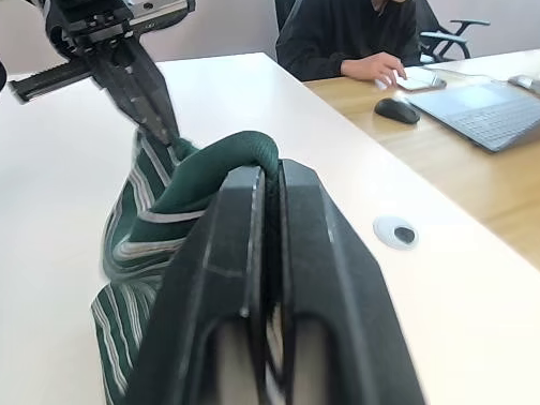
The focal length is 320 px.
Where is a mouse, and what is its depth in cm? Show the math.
Location: (393, 109)
Edge pixels: (377, 103), (419, 118)
Size in pixels = √((419 - 377)² + (118 - 103)²) = 45 px
Actual size ≈ 9.8 cm
Depth = focal length · actual size / size in pixels = 320 · 9.8 / 45 = 69.7 cm
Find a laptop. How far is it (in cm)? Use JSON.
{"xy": [496, 115], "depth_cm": 76.4}
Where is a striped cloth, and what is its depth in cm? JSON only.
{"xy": [175, 180], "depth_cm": 11.3}
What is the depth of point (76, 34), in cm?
19.6
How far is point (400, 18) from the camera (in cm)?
106.2
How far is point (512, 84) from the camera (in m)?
0.955
